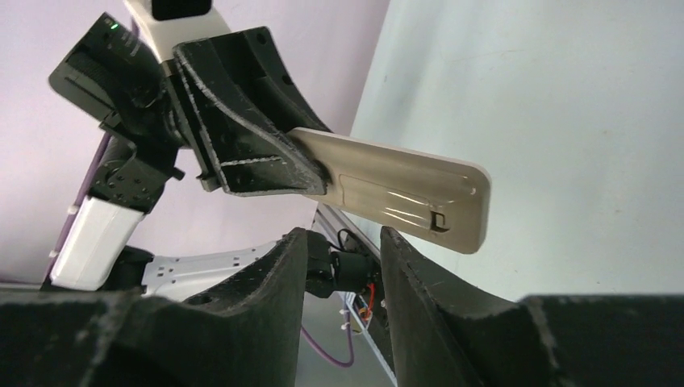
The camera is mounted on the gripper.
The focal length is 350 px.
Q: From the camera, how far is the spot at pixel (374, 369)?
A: 51.0 cm
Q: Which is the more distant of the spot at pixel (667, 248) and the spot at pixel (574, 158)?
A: the spot at pixel (574, 158)
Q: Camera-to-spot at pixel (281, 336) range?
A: 8.6 cm
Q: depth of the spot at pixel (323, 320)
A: 69.1 cm
